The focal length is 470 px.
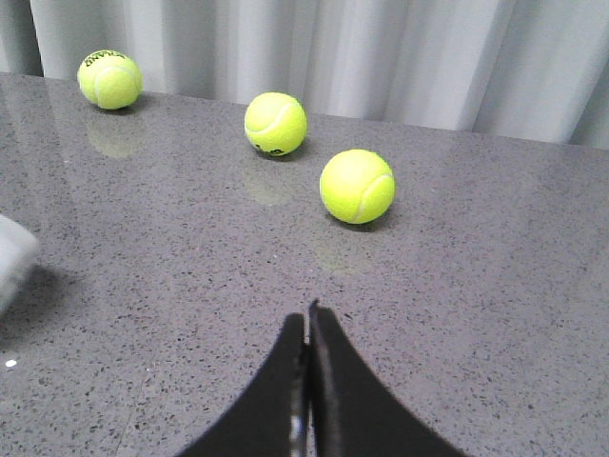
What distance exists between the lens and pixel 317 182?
0.481 meters

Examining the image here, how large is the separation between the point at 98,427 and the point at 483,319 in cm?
26.2

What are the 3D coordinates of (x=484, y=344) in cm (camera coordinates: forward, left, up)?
(32.7, -12.7, -8.8)

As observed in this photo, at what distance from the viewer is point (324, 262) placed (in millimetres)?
378

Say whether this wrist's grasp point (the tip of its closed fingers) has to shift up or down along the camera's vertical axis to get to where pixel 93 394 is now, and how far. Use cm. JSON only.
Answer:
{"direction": "down", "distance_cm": 6.7}

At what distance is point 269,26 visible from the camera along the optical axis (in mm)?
576

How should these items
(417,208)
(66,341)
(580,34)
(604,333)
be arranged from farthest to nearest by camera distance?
(580,34)
(417,208)
(604,333)
(66,341)

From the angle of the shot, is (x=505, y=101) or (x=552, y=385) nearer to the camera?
(x=552, y=385)

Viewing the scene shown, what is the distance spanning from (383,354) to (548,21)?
49.0 cm

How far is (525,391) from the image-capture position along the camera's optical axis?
29.9 cm

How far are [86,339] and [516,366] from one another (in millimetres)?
278

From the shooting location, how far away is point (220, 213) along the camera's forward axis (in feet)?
1.366

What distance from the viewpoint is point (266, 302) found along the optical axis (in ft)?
1.100

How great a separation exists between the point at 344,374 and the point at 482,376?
25.6 cm

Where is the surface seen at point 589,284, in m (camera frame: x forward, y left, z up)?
(0.394, -0.240, -0.056)

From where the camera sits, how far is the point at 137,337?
298 millimetres

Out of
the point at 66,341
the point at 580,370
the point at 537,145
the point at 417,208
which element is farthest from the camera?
the point at 537,145

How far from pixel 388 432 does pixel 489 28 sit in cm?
60.1

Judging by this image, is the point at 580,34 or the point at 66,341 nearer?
the point at 66,341

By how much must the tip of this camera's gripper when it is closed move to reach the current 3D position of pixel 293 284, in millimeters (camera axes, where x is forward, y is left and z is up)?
(236, 9, -18)

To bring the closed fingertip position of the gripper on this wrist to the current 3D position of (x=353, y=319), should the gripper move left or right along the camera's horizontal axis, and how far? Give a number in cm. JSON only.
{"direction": "right", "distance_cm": 3.4}

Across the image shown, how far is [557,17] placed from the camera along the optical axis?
1.869ft

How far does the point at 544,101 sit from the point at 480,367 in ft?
1.478

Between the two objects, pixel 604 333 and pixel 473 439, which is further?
pixel 604 333

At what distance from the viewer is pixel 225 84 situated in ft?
2.088

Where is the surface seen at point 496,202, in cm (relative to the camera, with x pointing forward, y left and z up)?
(48.7, -20.1, 1.6)

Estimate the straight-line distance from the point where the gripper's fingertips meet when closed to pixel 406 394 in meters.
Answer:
0.196
